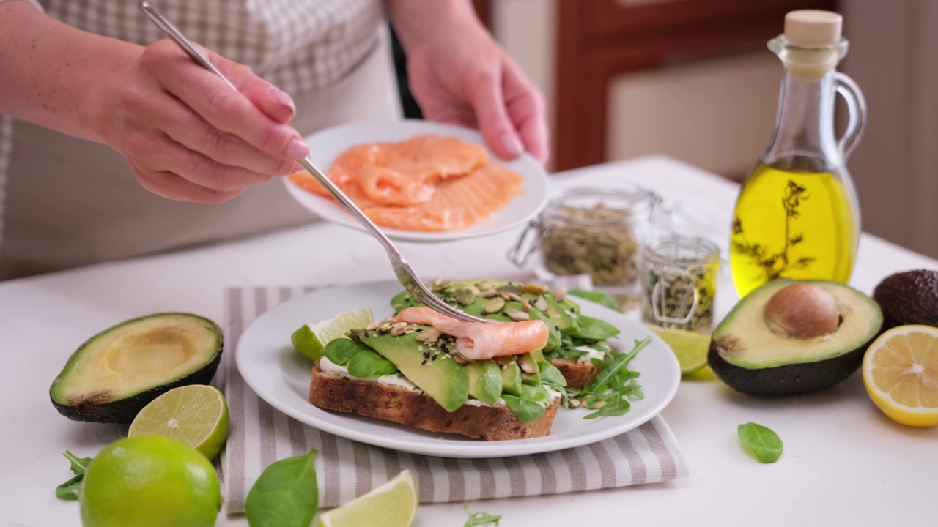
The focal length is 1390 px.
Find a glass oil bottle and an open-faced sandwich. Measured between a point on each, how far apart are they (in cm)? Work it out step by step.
Glass oil bottle: at (803, 167), depth ≈ 92.7 cm
Open-faced sandwich: at (476, 364), depth ≈ 77.6 cm
Difference in the image plane ≈ 24.9 cm
Depth difference = 92.7 - 77.6 = 15.1 cm
Straight-line distance = √(difference in the image plane² + depth difference²) = √(24.9² + 15.1²) = 29.1 cm
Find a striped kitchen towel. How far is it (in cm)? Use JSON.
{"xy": [429, 471], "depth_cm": 76.5}
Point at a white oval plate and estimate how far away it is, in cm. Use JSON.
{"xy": [295, 372], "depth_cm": 83.6}
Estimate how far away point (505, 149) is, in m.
1.066
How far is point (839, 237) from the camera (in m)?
0.930
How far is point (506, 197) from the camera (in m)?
1.011
